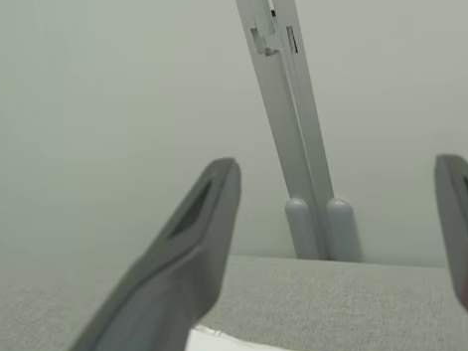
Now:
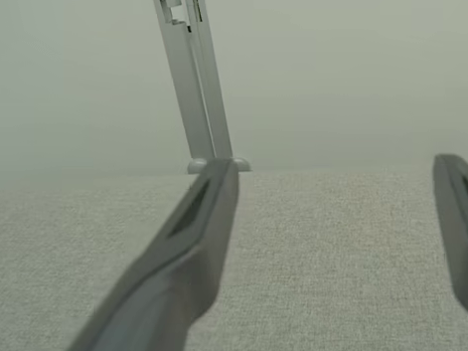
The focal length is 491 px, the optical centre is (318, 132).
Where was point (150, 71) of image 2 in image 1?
[242, 103]
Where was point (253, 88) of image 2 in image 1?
[357, 125]
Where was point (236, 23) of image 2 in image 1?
[336, 51]
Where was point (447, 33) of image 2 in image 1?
out of view
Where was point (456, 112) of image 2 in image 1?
out of view
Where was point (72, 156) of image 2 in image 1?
[168, 185]
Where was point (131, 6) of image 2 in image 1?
[219, 33]
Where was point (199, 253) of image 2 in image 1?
on the gripper
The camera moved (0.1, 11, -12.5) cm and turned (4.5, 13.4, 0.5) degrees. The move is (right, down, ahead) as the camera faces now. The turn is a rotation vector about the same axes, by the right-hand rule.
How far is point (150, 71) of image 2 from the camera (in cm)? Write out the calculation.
Same point in image 1: (242, 103)
Lens distortion: small
Corrected for the turn = (242, 103) rotated by (-4.5, -13.4, -0.5) degrees = (118, 142)
Shift in y = 142 - 71 = 71 px
Pixels from centre = 142 - 132 = 10 px
Depth = (focal length × move down - pixels from centre × move ahead) / shift = (491 × 11 - 10 × (-12.5)) / 71 = (5401 - (-125)) / 71 = 5526 / 71 = 77.8 cm
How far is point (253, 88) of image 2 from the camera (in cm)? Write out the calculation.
Same point in image 1: (357, 125)
Lens distortion: small
Corrected for the turn = (357, 125) rotated by (-4.5, -13.4, -0.5) degrees = (241, 164)
Shift in y = 164 - 88 = 76 px
Pixels from centre = 164 - 132 = 32 px
Depth = (focal length × move down - pixels from centre × move ahead) / shift = (491 × 11 - 32 × (-12.5)) / 76 = (5401 - (-400)) / 76 = 5801 / 76 = 76.3 cm
